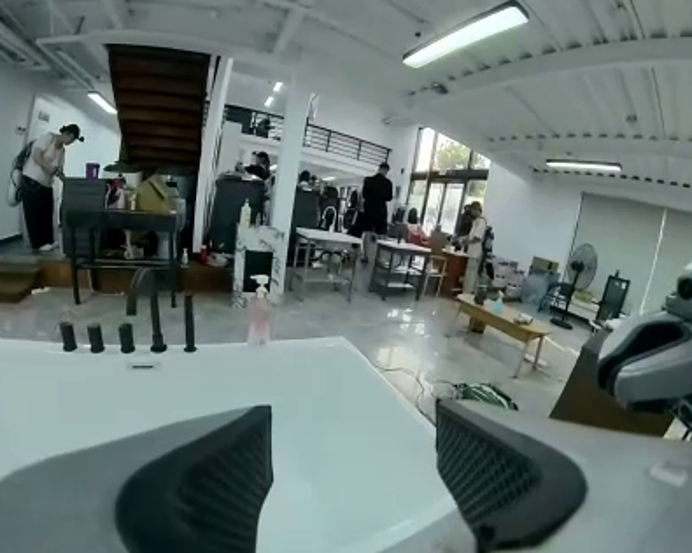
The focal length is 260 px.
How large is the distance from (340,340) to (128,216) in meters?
2.123

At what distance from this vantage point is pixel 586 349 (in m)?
0.828

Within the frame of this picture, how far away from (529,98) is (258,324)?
3.707 meters

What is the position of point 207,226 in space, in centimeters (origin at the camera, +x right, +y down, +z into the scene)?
(-165.7, -60.3, 293.9)

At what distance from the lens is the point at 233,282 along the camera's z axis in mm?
2474

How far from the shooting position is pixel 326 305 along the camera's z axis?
307.1 cm

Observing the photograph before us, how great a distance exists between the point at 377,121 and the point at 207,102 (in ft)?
13.940

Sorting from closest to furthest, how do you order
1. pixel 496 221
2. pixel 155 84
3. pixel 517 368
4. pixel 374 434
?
pixel 374 434 < pixel 517 368 < pixel 155 84 < pixel 496 221

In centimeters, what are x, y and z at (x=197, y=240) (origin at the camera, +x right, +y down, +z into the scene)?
(-170.2, -41.5, 278.5)

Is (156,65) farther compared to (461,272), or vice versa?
(461,272)

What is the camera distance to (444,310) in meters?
3.613

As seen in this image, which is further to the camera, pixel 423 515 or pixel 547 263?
pixel 547 263

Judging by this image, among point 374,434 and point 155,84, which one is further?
point 155,84

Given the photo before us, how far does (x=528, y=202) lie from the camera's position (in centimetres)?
531.0

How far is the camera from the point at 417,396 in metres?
1.669

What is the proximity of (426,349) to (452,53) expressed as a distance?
2.952 m

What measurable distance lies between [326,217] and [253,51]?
2196mm

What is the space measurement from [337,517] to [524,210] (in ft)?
22.020

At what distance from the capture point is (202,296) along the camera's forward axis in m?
2.585

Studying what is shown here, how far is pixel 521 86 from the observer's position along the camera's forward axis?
7.350 ft

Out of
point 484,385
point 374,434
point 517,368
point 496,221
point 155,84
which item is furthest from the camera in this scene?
point 496,221

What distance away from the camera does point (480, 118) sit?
336.7cm

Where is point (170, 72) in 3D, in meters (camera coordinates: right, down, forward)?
(-2.140, -2.509, 2.416)
